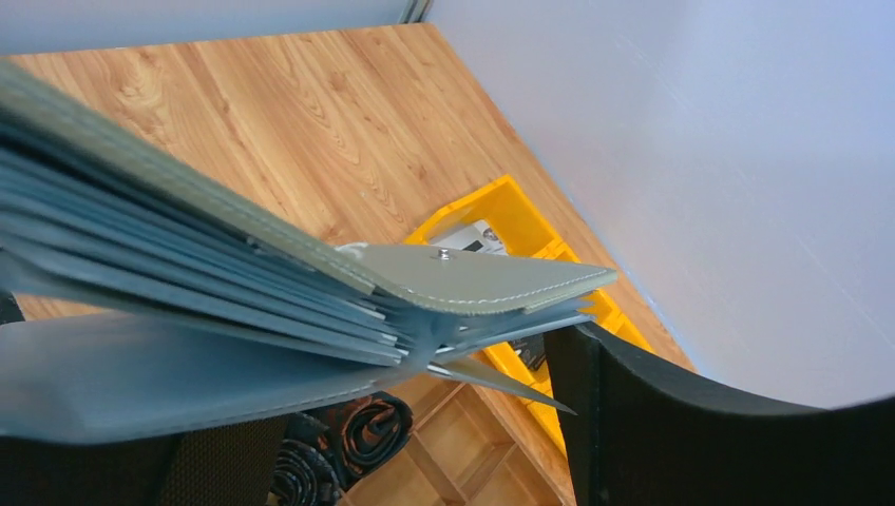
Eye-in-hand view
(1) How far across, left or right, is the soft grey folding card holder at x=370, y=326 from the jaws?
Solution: left 0.6 cm
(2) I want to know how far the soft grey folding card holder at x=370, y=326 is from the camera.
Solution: ~7.5 cm
